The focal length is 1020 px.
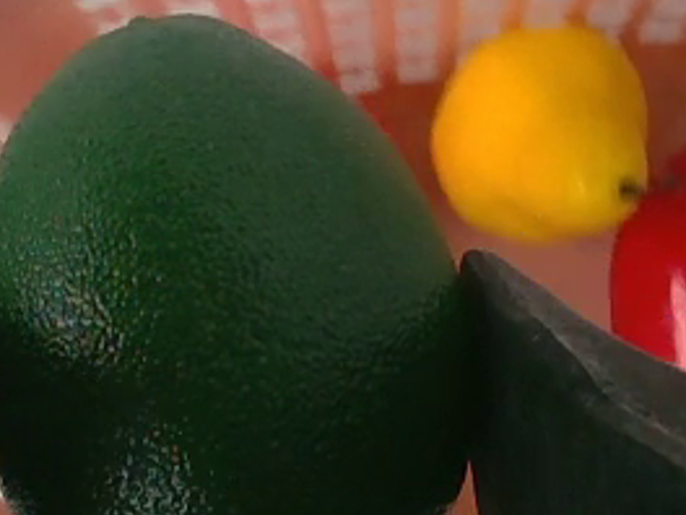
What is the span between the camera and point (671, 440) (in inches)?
3.39

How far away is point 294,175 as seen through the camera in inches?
4.79

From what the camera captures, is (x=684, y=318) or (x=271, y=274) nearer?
(x=271, y=274)

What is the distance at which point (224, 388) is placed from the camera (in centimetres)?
11.3

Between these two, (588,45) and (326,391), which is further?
(588,45)

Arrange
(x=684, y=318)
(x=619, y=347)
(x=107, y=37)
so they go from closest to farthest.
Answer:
(x=619, y=347), (x=107, y=37), (x=684, y=318)

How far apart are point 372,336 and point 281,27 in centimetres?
21.5

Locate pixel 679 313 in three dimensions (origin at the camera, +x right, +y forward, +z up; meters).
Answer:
(0.107, 0.341, -0.017)

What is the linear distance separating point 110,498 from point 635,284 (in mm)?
269

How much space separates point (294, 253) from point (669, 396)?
42mm

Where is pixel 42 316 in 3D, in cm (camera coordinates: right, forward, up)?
(-3.5, 11.7, -0.7)

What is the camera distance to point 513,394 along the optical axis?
11.9cm

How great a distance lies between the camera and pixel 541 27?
0.351 meters

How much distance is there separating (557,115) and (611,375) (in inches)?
9.42

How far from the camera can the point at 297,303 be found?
0.380 feet

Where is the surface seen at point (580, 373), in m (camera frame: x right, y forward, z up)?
(0.023, 0.102, -0.011)

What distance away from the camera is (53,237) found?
0.118m

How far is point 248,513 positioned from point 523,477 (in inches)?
1.20

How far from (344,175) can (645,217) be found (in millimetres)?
248

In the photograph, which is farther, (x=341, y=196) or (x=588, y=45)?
(x=588, y=45)

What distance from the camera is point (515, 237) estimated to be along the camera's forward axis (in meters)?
0.358

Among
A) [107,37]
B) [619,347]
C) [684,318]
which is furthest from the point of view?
[684,318]

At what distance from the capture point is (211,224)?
0.380 ft
